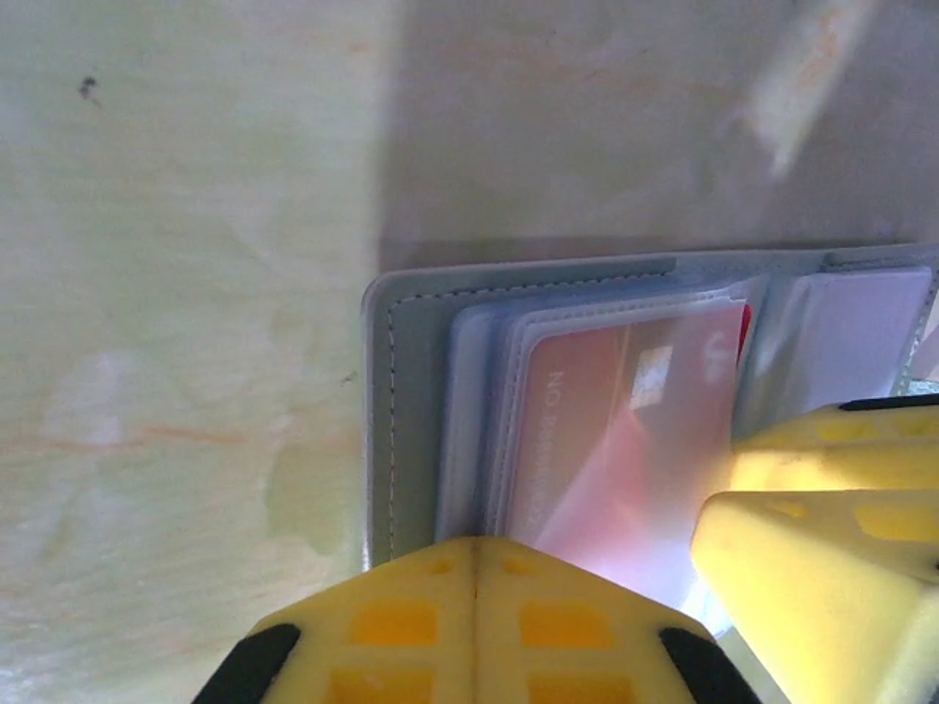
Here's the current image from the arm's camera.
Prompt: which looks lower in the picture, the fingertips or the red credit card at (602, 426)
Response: the fingertips

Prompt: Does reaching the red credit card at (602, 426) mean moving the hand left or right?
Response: right

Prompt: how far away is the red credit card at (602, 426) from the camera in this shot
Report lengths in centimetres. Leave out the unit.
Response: 9.4

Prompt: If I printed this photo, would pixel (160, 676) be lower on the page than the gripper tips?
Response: yes

